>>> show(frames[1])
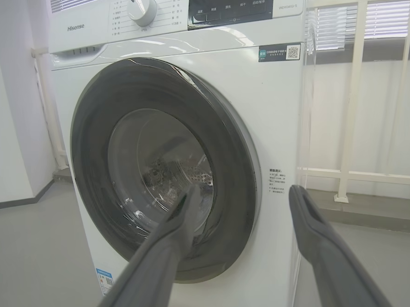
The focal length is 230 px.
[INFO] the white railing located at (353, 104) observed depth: 1129mm.
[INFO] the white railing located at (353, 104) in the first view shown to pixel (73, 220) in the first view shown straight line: 1681mm.
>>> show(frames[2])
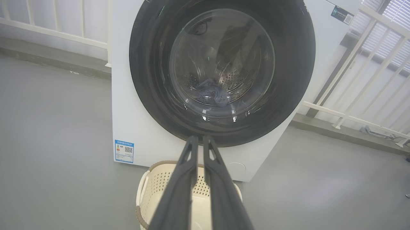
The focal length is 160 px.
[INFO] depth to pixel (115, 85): 453mm.
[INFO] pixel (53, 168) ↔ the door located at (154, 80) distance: 501mm.
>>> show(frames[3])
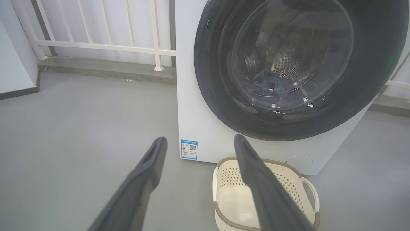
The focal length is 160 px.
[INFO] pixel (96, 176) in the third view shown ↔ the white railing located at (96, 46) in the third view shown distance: 1167mm.
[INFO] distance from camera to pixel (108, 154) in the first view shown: 590mm.
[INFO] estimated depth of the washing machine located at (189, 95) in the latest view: 493mm.
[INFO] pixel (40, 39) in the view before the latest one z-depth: 1121mm.
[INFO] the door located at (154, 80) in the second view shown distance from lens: 431mm.
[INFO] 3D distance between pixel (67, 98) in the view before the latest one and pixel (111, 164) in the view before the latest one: 590mm.
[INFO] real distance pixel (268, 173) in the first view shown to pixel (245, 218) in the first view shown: 95mm.
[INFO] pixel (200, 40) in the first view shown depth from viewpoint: 419mm.
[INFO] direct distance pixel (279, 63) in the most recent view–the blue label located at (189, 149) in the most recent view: 439mm.
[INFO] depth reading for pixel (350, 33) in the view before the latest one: 1279mm.
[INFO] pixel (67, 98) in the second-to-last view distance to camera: 877mm.
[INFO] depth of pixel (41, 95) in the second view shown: 824mm.
